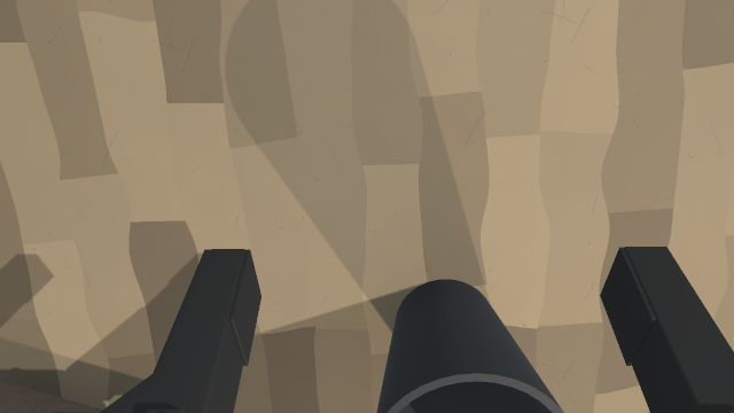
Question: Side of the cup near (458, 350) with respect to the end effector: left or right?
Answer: Right.

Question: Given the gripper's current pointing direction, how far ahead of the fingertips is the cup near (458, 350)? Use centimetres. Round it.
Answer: About 3 cm.

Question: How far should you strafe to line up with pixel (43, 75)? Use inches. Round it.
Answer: Left: 6 in.

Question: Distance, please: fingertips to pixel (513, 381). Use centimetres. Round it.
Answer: About 8 cm.

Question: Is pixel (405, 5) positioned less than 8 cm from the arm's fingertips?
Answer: No.

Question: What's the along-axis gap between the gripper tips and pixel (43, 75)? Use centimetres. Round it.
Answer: About 15 cm.

